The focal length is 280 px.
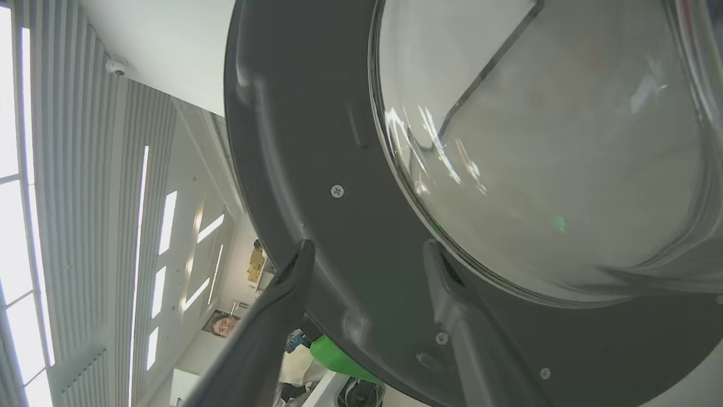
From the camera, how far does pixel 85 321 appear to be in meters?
1.96

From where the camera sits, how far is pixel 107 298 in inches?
82.64

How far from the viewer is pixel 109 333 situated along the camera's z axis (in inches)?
87.55
